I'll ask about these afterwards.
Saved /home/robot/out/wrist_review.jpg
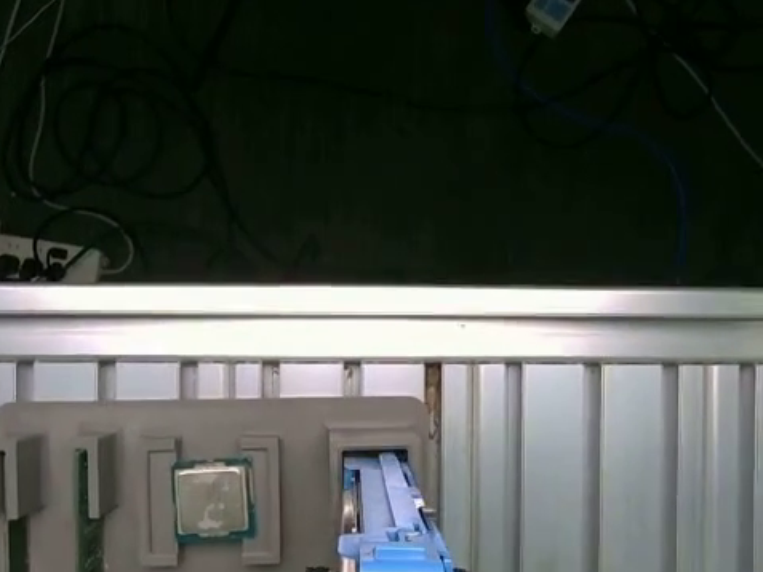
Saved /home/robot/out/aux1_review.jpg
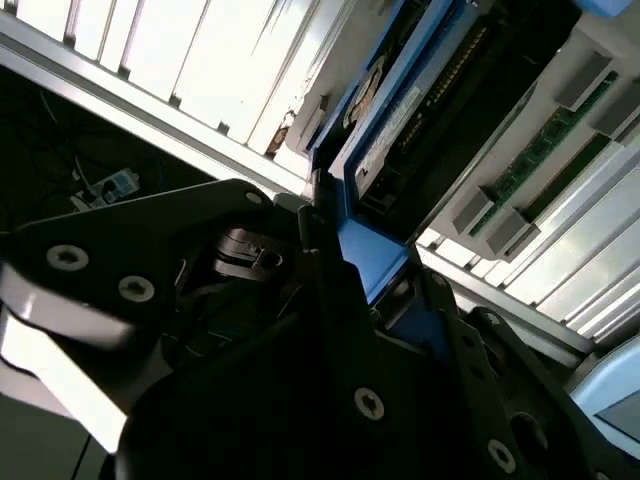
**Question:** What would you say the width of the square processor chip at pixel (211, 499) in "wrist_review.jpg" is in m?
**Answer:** approx. 0.037 meters

